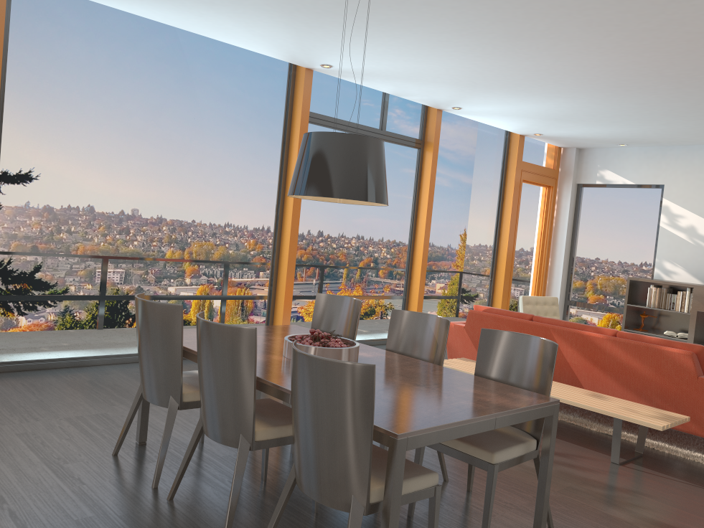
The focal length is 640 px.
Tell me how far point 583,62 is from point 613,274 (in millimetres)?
5223

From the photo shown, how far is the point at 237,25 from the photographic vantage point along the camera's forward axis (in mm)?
5584

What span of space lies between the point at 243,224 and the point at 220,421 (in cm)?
398

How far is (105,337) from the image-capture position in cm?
587

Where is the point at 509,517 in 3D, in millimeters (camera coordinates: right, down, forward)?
(839, 1354, 3411)

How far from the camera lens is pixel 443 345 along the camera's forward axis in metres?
3.82

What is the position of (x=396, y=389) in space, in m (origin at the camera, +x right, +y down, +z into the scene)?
(0.21, 0.60, 3.04)

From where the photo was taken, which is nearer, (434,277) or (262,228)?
(262,228)

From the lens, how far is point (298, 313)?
7378 millimetres

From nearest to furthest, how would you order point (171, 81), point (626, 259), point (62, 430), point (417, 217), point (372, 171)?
point (372, 171) → point (62, 430) → point (171, 81) → point (417, 217) → point (626, 259)

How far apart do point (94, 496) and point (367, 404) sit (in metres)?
1.72

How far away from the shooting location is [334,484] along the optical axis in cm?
241

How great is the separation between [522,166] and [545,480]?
7345 mm

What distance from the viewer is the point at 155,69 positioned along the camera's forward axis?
592 cm

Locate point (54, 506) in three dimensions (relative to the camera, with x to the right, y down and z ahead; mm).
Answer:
(-1415, 1157, 3035)

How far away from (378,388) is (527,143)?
789 centimetres

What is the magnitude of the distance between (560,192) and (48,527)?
943cm

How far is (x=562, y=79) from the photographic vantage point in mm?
6337

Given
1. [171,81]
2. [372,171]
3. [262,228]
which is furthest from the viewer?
[262,228]

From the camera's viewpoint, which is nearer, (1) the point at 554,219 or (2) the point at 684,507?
(2) the point at 684,507

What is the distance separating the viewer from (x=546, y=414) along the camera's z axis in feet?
10.1

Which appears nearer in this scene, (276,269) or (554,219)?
(276,269)

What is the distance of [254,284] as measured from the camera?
692 cm
